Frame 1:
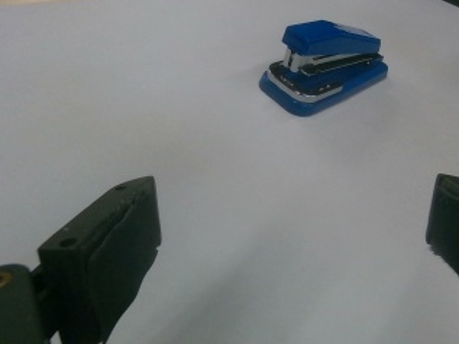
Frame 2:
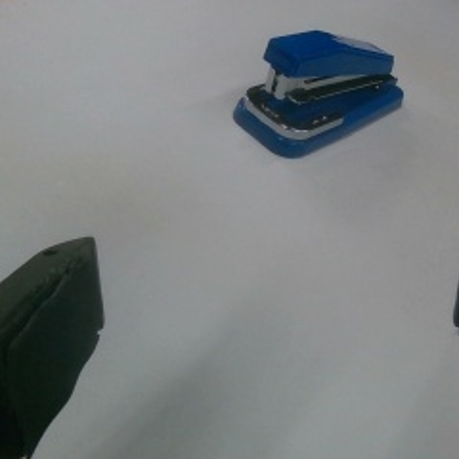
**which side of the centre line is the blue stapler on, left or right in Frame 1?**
right

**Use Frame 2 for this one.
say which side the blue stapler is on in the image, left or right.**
right

